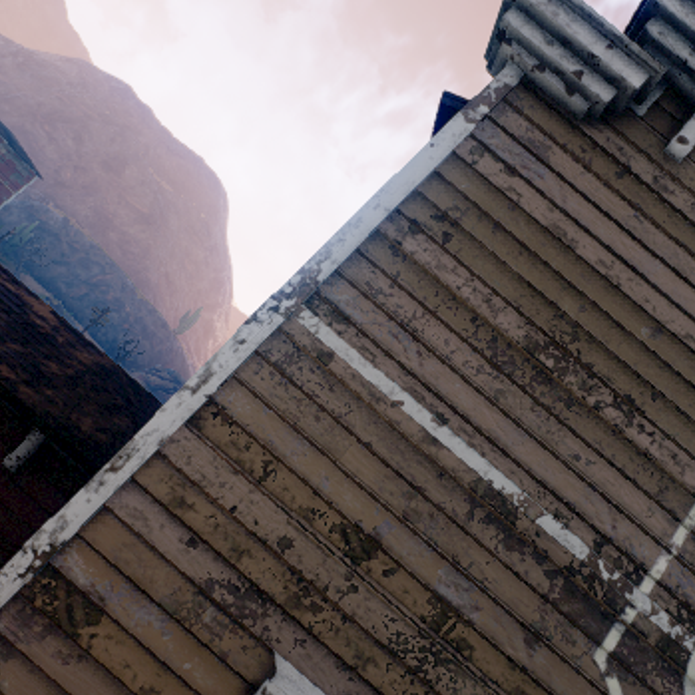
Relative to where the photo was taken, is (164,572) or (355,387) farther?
(355,387)

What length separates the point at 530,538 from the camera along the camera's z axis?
12.9ft

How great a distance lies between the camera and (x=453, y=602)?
12.5ft

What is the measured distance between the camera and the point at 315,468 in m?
4.04

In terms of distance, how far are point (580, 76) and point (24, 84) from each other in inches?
3581

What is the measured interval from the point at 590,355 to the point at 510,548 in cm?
147

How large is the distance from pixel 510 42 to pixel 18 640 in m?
5.17

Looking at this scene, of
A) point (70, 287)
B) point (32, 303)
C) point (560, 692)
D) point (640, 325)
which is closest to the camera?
point (560, 692)

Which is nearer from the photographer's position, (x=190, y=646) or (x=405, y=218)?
(x=190, y=646)

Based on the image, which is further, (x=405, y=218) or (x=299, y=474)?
(x=405, y=218)

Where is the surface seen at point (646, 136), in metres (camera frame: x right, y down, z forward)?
(2.34, -1.64, 4.88)

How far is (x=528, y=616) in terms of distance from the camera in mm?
3776

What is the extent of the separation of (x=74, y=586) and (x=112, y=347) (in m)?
63.0

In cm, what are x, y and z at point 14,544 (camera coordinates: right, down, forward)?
(-325, 198, 661)

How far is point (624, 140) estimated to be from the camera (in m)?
4.88

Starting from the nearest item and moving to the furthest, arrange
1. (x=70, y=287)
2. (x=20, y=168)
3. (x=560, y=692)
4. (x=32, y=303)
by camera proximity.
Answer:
(x=560, y=692) < (x=32, y=303) < (x=20, y=168) < (x=70, y=287)

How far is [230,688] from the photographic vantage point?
11.9ft

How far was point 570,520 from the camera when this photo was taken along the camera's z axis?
3979 mm

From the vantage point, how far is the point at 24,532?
6656mm

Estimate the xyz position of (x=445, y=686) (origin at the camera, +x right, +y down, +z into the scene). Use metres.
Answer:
(0.59, 2.05, 3.64)

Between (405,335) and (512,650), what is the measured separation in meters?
2.14

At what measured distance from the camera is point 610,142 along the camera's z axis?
4.85 metres

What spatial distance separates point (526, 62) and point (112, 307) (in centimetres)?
6407
